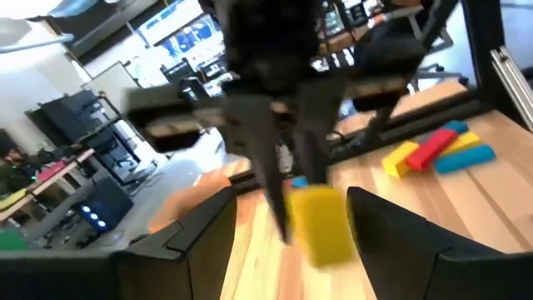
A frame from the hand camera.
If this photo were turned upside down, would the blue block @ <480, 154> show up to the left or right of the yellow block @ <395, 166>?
left
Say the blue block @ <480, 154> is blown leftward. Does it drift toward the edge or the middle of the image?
the middle
